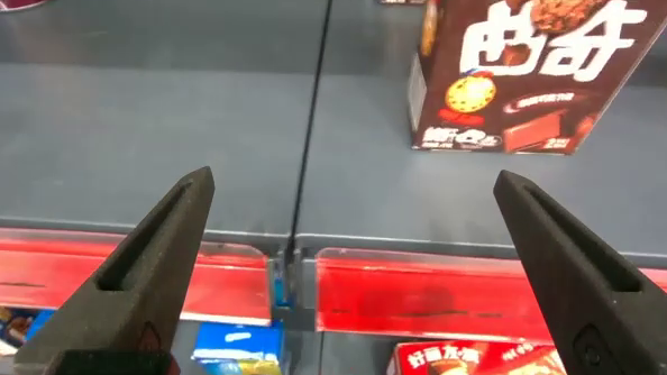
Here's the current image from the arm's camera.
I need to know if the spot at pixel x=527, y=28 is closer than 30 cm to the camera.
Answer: Yes
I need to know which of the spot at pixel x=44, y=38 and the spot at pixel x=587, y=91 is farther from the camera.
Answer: The spot at pixel x=44, y=38
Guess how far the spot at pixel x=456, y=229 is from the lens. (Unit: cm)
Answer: 17.6 cm
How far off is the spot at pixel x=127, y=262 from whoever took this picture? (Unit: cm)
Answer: 8.3 cm
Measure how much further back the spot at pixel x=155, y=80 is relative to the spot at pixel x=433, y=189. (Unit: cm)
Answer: 6.0 cm
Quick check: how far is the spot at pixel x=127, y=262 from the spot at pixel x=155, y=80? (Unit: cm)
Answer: 20.8 cm
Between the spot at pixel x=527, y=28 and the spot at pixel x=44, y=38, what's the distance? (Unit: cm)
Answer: 33.4 cm
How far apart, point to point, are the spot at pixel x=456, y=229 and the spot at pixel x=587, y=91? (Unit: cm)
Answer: 9.1 cm
